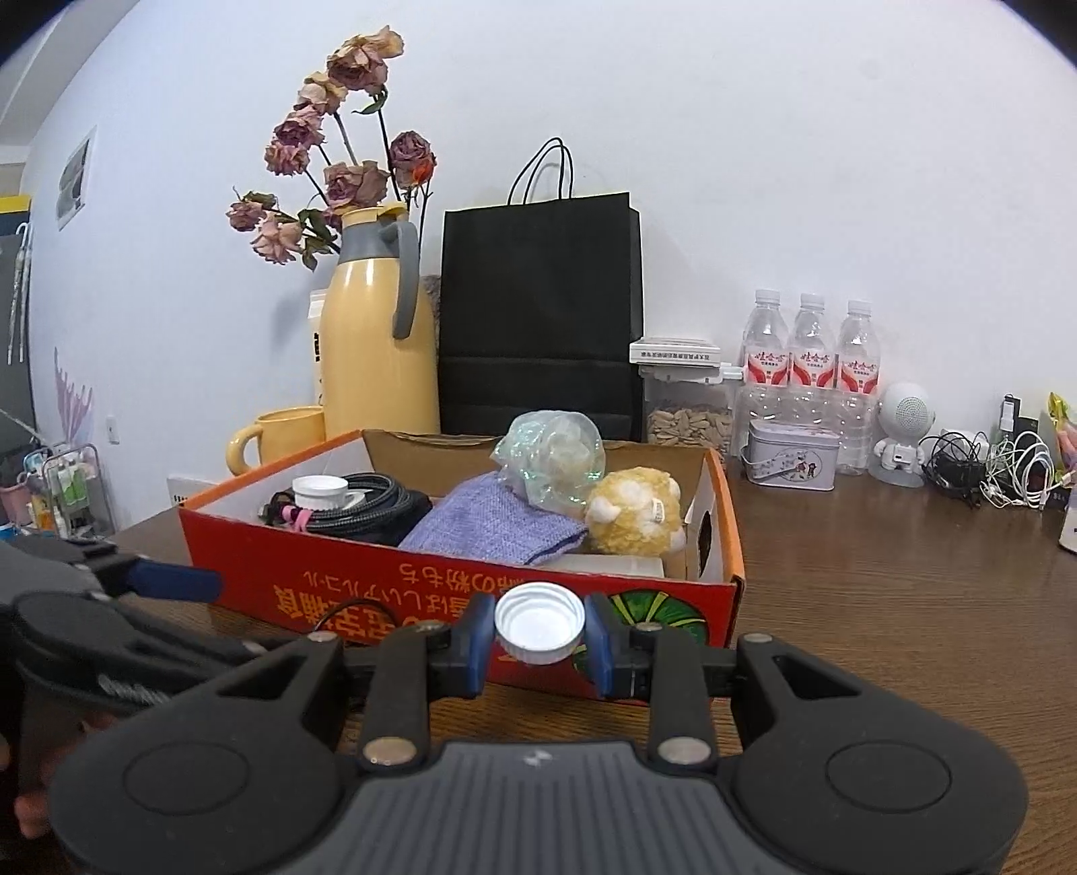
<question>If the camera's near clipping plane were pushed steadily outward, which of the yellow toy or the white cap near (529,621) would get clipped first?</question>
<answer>the white cap</answer>
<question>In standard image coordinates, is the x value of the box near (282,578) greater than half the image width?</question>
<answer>no</answer>
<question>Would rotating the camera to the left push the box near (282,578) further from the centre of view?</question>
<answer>no</answer>
